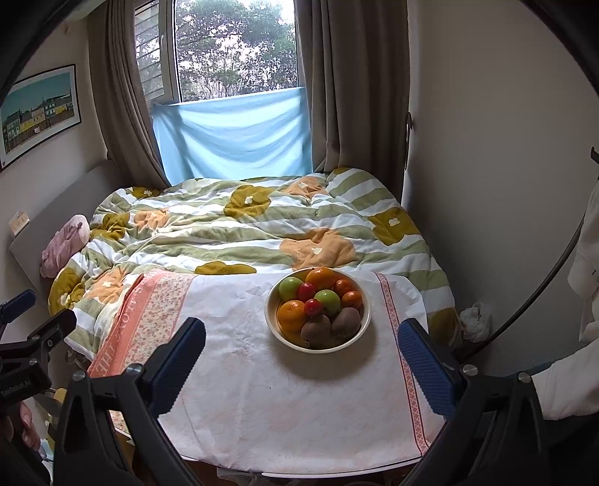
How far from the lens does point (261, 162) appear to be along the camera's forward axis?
5.022 feet

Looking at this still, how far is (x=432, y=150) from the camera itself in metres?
0.970

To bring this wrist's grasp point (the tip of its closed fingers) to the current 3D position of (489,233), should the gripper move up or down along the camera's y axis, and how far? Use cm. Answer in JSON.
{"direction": "up", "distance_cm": 11.6}

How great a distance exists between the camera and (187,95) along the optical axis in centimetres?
118.2

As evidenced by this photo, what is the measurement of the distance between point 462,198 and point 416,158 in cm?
49.3

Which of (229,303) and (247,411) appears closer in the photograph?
(247,411)

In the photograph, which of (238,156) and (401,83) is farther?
(238,156)

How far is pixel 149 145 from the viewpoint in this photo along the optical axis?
1.243 m

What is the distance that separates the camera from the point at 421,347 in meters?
0.087

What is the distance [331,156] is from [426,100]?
0.660m

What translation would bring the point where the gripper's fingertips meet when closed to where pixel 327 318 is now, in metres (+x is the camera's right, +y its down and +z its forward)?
(0.045, 0.072, 0.255)

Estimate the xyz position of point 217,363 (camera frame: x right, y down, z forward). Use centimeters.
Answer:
(-15.1, 19.7, 36.6)

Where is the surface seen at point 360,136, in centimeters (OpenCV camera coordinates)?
(34.4, -67.8, 115.5)

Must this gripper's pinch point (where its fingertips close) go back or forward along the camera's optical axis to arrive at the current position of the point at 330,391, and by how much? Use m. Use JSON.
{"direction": "forward", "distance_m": 0.193}

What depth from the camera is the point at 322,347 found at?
1.202 ft

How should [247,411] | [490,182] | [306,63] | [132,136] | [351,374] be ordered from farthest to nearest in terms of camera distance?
[132,136] > [306,63] > [490,182] > [351,374] > [247,411]

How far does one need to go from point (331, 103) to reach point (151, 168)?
1.293 m

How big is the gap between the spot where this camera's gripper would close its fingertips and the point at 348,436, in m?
0.280

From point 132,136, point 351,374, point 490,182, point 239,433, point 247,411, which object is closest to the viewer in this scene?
point 239,433

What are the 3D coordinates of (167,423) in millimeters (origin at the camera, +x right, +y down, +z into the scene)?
(-228, 289, 264)

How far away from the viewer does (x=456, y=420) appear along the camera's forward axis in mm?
44

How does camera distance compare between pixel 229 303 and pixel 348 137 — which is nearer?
pixel 229 303

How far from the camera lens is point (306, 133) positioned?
1.400 m

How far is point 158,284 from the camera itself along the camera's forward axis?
1.691ft

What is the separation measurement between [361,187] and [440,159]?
456 mm

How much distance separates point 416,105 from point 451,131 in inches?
15.77

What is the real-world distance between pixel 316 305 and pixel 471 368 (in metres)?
0.321
